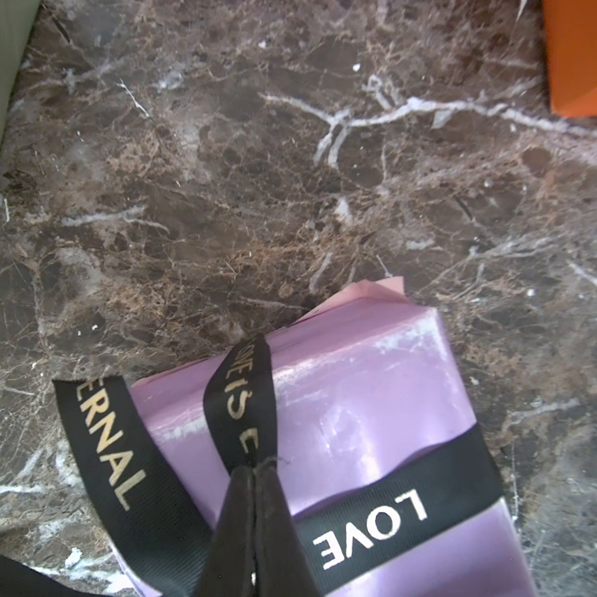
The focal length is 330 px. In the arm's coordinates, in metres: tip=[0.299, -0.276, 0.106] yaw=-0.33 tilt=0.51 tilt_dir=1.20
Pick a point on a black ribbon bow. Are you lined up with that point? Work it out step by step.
Black ribbon bow: at (394, 514)
Spot straight below the gripper: (248, 400)
Offset right in the image ≈ 0.048 m
Offset up in the image ≈ -0.015 m
Image right, in the arm's axes = (cos(yaw), sin(yaw)) = (cos(-0.33), sin(-0.33)) = (0.946, -0.324)
Image up, in the arm's axes = (-sin(yaw), cos(yaw)) = (0.324, 0.946)
Move = offset right × image right + offset up × image up = 0.048 × (0.946, -0.324) + (-0.015) × (0.324, 0.946) = (0.041, -0.030) m
New position = tip + move = (0.299, -0.276) + (0.041, -0.030) = (0.340, -0.306) m
Length of the move = √(0.041² + (-0.030)²) = 0.051 m
Lined up (within 0.02 m)? 0.051 ≥ 0.02, so no
